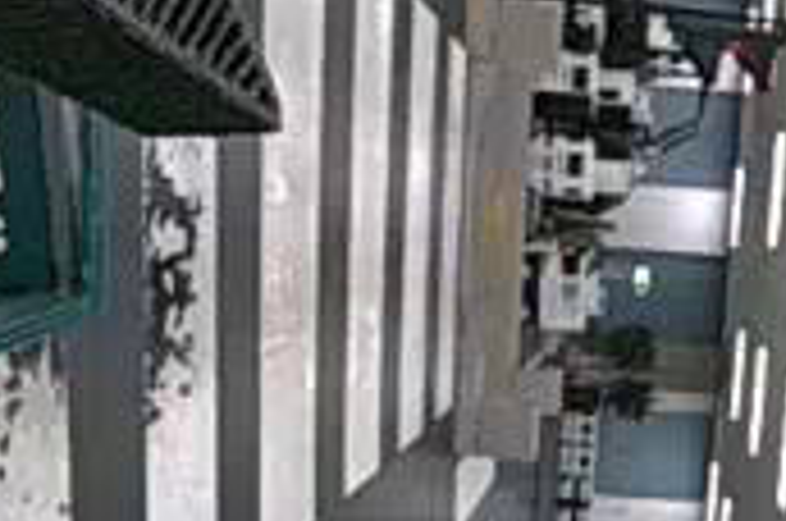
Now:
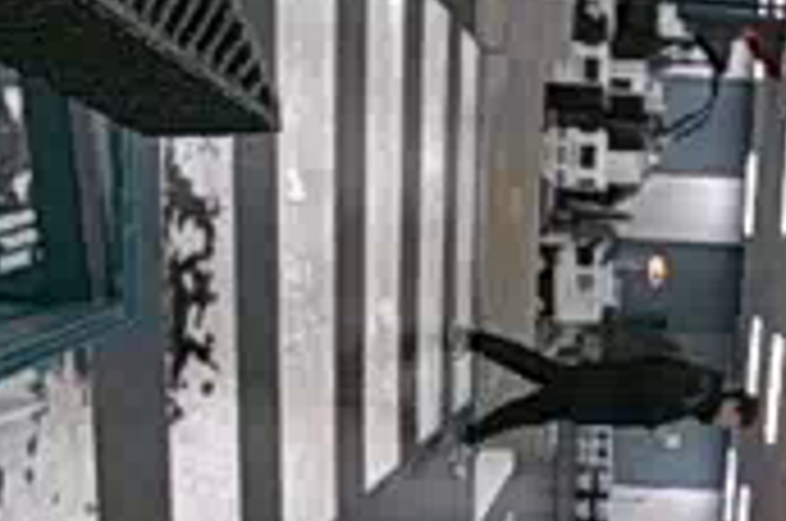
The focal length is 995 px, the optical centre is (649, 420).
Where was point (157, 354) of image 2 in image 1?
[135, 353]
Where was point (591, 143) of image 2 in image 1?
[578, 152]
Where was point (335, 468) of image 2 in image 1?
[315, 471]
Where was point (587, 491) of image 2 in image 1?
[568, 500]
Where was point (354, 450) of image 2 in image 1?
[334, 453]
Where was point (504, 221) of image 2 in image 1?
[490, 228]
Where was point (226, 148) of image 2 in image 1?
[209, 148]
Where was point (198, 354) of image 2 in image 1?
[176, 353]
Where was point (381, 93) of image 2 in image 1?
[368, 97]
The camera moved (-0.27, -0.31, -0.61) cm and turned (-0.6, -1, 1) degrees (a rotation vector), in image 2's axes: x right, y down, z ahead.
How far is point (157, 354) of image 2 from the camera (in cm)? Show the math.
Match in image 1: (135, 353)
Lens distortion: small
With the camera's turn undone = (135, 353) rotated by (0.6, 1, -1) degrees = (155, 352)
Parallax in x = 155 - 157 = -2 px, too small to triangulate
Depth ≈ 234.8 cm
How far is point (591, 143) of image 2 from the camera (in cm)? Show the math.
Match in image 1: (578, 152)
Lens distortion: small
With the camera's turn undone = (578, 152) rotated by (0.6, 1, -1) degrees = (590, 142)
Parallax in x = 590 - 591 = -1 px, too small to triangulate
Depth ≈ 895.9 cm
